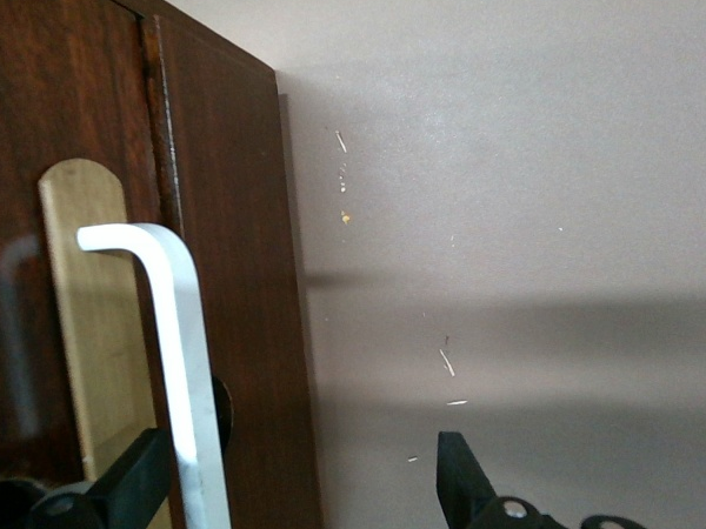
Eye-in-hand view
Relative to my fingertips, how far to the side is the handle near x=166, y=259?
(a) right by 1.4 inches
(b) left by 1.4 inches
(b) left by 1.4 inches

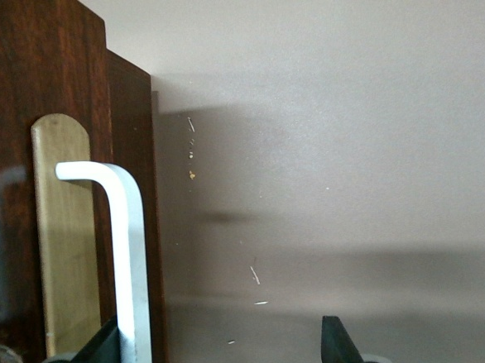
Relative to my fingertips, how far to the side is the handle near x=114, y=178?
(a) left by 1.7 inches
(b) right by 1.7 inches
(a) left by 1.7 inches

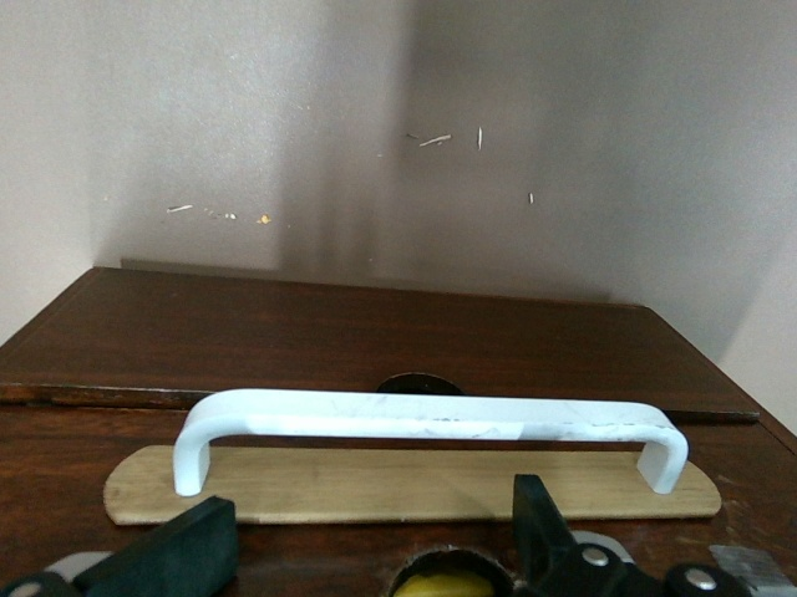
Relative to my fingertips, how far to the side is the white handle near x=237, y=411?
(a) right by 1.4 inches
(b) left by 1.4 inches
(b) left by 1.4 inches

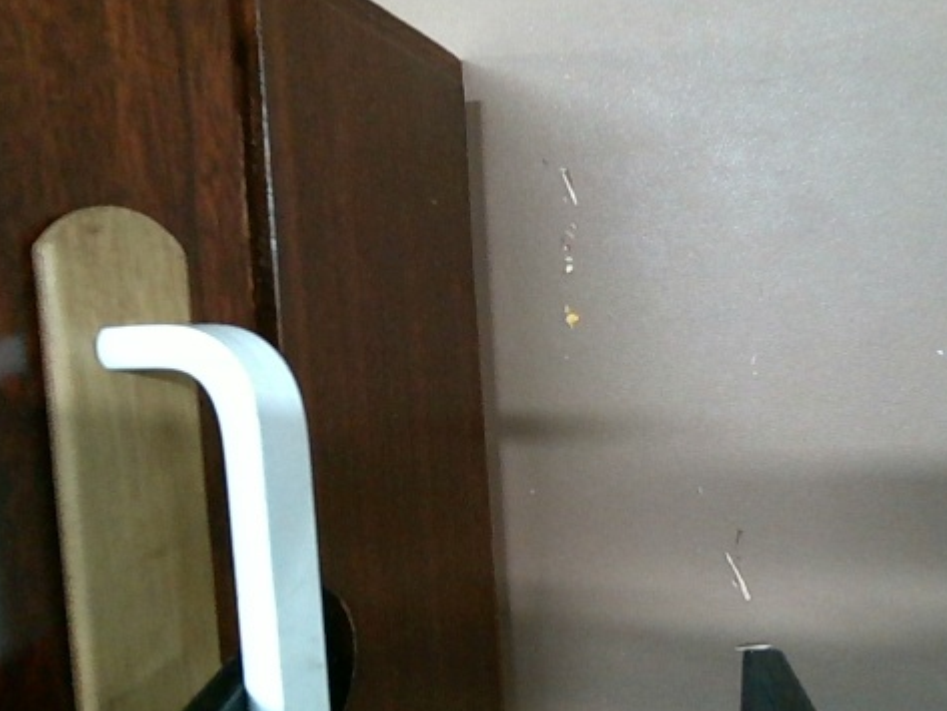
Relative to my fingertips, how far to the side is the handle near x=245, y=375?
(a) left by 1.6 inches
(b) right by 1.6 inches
(a) left by 1.6 inches

